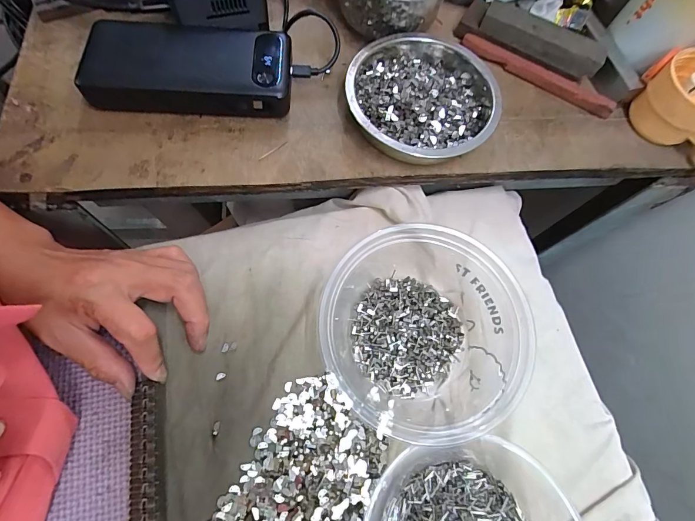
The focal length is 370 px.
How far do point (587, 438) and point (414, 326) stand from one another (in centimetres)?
15.1

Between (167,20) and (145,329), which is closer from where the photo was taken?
(145,329)

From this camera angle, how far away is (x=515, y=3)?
336mm

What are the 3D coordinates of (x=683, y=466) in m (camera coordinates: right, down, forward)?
(0.374, 0.229, 0.410)

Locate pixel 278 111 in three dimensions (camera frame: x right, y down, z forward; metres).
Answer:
(-0.056, -0.121, 0.298)

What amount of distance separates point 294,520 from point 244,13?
14.97 inches

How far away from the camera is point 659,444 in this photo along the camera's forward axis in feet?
1.40

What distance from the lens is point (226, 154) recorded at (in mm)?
289

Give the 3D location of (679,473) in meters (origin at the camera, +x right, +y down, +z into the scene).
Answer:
(0.372, 0.239, 0.413)

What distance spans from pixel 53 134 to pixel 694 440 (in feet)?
2.24

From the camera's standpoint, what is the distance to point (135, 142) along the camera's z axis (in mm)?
288

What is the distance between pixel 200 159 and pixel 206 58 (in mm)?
86

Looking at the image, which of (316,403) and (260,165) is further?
(260,165)

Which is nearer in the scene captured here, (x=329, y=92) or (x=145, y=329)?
(x=145, y=329)

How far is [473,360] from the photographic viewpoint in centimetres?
28.4

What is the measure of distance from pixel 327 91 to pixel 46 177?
0.23 m

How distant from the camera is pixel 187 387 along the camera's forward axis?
9.88 inches

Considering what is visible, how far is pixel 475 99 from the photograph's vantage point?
319mm

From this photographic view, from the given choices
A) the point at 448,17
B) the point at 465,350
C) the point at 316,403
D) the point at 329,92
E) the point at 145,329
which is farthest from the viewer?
the point at 448,17

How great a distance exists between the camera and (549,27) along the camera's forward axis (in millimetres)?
325

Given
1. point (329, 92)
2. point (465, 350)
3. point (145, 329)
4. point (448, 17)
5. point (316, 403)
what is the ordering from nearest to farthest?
point (145, 329)
point (316, 403)
point (465, 350)
point (329, 92)
point (448, 17)

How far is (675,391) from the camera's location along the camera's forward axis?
0.41m

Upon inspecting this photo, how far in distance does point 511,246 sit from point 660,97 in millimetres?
167
